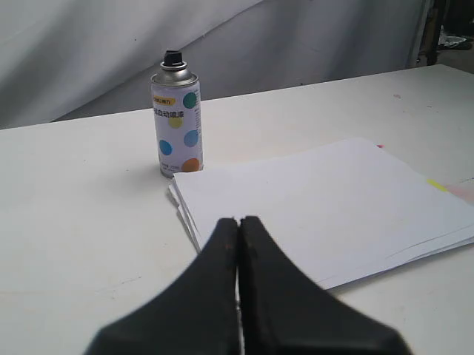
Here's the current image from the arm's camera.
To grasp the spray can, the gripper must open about 57 millimeters.
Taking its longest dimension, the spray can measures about 154 millimeters.
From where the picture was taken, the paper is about 424 millimeters away.
